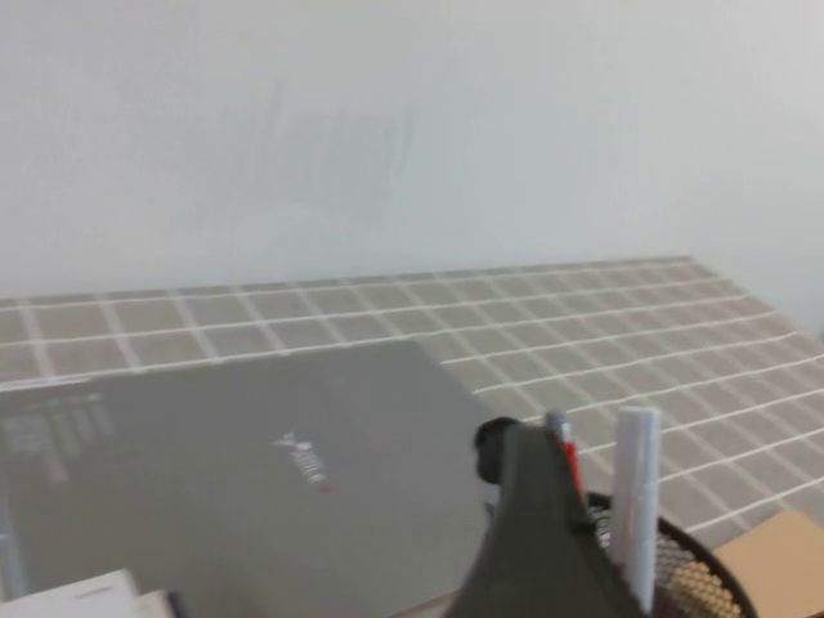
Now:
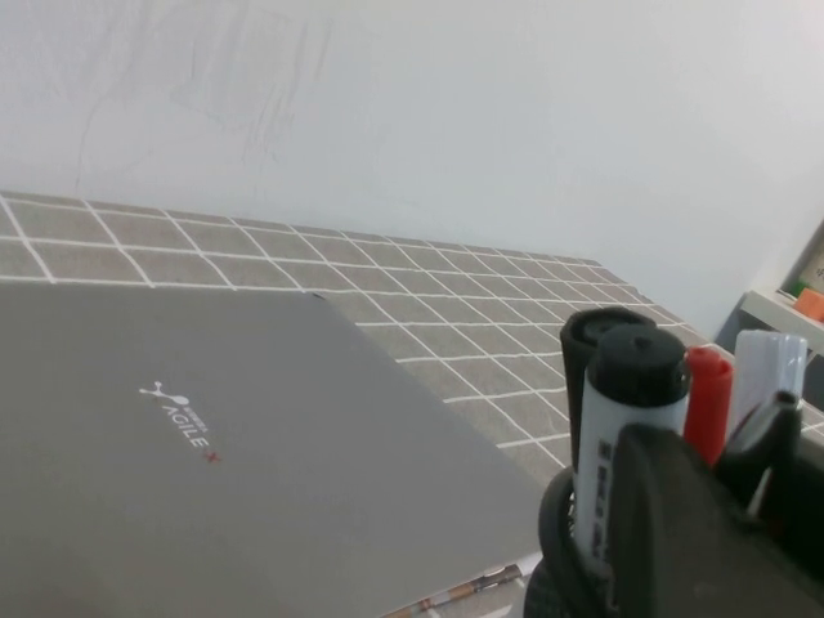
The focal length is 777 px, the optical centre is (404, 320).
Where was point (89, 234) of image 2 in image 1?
[240, 316]
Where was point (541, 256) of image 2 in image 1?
[631, 262]
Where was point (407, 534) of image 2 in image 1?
[467, 535]
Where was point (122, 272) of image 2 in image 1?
[264, 344]
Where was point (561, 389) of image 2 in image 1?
[626, 398]
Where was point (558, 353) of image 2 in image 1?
[628, 364]
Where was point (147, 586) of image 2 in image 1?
[286, 579]
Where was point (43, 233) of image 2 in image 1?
[207, 321]
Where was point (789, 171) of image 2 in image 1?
out of view
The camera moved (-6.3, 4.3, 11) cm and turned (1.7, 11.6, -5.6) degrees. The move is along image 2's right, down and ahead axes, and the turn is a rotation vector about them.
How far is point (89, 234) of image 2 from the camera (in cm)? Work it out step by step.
Same point in image 1: (240, 316)
Lens distortion: small
Corrected for the turn = (240, 316) rotated by (-1.7, -11.6, 5.6) degrees = (66, 314)
Shift in y = 314 − 234 = 80 px
Pixels from centre = 314 − 320 = -6 px
Depth = (focal length × move down − pixels from centre × move ahead) / shift = (777 × 4.3 − (-6) × 11) / 80 = (3341.1 − (-66)) / 80 = 3407.1 / 80 = 42.6 cm
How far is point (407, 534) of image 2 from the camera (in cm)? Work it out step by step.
Same point in image 1: (467, 535)
Lens distortion: small
Corrected for the turn = (467, 535) rotated by (-1.7, -11.6, 5.6) degrees = (286, 559)
Shift in x = 286 − 407 = -121 px
Pixels from centre = 286 − 404 = -118 px
Depth = (focal length × move right − pixels from centre × move ahead) / shift = (777 × (-6.3) − (-118) × 11) / (-121) = (-4895.1 − (-1298)) / (-121) = -3597.1 / (-121) = 29.7 cm
